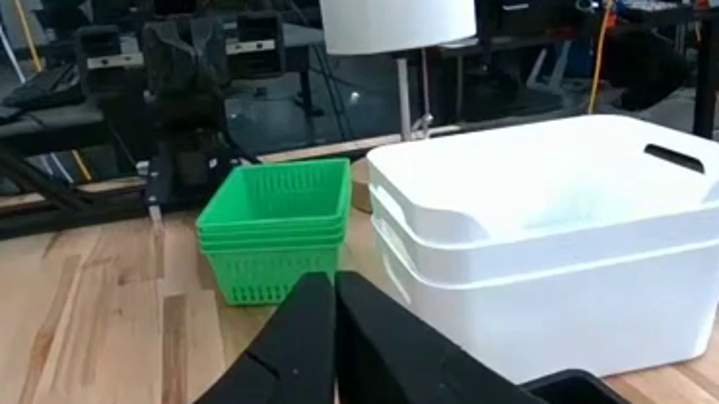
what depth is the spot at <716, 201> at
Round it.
Maybe 15 inches.

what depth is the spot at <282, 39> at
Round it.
Maybe 24 inches.

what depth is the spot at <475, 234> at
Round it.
Maybe 13 inches.

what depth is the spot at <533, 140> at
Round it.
Maybe 19 inches.

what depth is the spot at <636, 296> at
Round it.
Maybe 15 inches.

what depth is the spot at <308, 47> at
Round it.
Maybe 44 inches.

